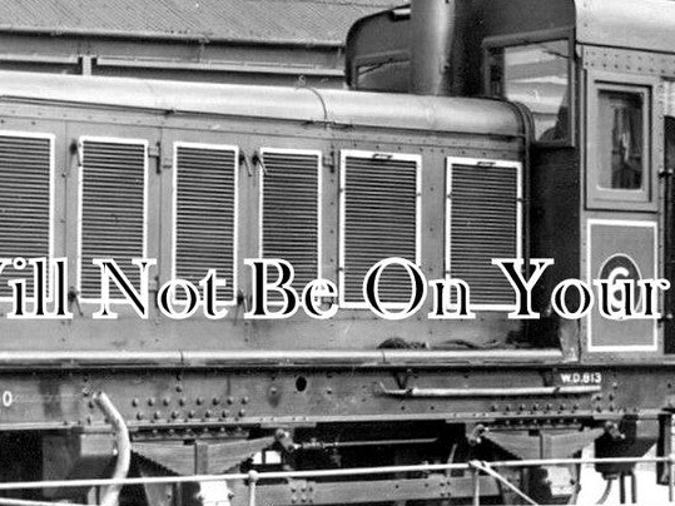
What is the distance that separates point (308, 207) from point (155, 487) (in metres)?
2.47

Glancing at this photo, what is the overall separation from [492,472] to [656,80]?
392cm

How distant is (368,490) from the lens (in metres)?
13.3

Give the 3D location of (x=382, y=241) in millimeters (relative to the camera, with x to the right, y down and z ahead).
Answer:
(340, -90, 14131)

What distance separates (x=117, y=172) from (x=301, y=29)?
13.5 metres

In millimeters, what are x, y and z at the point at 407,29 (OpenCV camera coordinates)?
(575, -1841, 15397)

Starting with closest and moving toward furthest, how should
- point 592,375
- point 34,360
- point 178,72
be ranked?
1. point 34,360
2. point 592,375
3. point 178,72

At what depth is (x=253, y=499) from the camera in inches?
483

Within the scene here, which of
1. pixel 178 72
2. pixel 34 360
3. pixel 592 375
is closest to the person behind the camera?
pixel 34 360

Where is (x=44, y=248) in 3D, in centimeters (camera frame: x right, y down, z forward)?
(-199, -3, 1256)

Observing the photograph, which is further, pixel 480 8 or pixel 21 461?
pixel 480 8

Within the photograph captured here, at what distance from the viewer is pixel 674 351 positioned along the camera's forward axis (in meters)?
15.3

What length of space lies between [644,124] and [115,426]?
5.02 metres

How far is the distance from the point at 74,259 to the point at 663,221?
4.86m

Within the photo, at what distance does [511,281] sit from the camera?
48.1 ft

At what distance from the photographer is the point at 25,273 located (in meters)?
12.4

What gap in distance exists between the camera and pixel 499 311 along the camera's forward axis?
48.1 feet

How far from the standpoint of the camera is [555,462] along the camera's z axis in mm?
13410

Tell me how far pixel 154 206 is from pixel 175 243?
32 centimetres

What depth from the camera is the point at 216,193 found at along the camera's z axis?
13.3 metres

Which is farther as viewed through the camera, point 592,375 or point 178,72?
point 178,72

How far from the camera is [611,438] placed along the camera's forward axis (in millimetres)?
14806

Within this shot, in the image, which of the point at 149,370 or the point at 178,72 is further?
the point at 178,72
